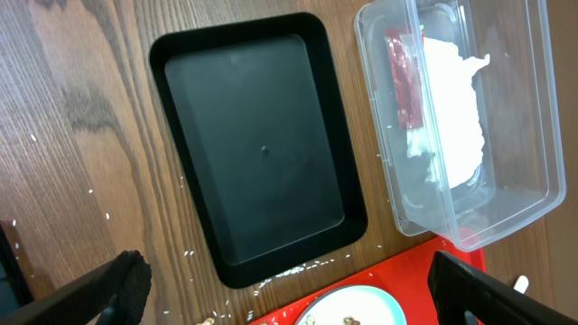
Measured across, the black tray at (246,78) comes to 7.7 in.
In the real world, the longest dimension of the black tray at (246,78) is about 11.2 in.
